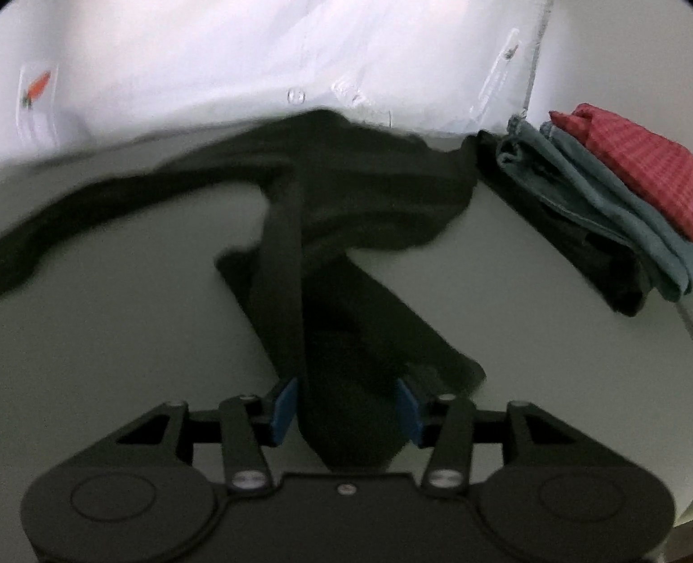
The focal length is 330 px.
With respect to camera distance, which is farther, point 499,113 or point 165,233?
point 499,113

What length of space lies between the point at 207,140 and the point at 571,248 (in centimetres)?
48.6

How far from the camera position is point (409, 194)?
0.345 m

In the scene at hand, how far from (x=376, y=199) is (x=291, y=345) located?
0.681ft

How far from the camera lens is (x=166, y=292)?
22.7 cm

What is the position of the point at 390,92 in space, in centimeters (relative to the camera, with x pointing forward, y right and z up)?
(53.0, 7.9, 34.5)

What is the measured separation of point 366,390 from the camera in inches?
6.71

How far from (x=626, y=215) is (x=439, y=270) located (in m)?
0.232

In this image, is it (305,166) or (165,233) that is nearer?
(165,233)

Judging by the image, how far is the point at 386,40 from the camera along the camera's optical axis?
0.458 metres

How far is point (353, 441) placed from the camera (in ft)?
0.495

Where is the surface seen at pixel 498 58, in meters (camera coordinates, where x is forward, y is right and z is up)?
(0.483, 0.290, 0.435)

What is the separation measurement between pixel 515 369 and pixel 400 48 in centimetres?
53.9

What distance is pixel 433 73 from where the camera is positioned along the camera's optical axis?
1.663 feet

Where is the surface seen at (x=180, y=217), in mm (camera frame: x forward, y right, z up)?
(288, -159, 63)

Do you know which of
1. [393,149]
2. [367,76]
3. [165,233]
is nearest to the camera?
[165,233]

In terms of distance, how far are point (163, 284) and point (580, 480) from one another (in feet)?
0.881

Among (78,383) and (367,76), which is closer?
(78,383)

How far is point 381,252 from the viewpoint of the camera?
283 millimetres

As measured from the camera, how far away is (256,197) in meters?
0.321

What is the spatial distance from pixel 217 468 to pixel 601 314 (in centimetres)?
36.2

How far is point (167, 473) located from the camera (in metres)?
0.049

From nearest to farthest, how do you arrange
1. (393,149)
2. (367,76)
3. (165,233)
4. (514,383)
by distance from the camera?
(514,383) → (165,233) → (393,149) → (367,76)
